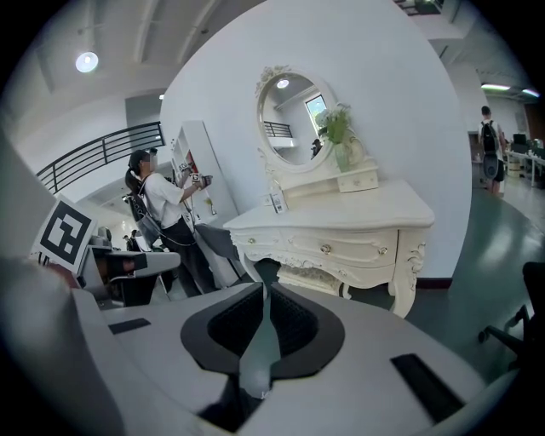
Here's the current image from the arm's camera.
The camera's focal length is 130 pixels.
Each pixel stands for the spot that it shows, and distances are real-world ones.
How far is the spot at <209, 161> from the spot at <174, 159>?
That's roughly 89.3 cm.
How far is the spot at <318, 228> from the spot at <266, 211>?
That's roughly 41.8 cm.
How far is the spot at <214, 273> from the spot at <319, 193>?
That's roughly 127.6 cm.
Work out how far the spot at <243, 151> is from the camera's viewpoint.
I'd say 100.6 cm.
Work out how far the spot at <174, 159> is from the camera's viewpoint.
It's roughly 159.1 cm from the lens.
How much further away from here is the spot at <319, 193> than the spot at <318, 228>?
Something like 30.2 cm.
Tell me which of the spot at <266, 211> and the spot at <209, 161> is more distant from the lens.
The spot at <209, 161>, I'd say.
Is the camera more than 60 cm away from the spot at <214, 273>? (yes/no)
yes
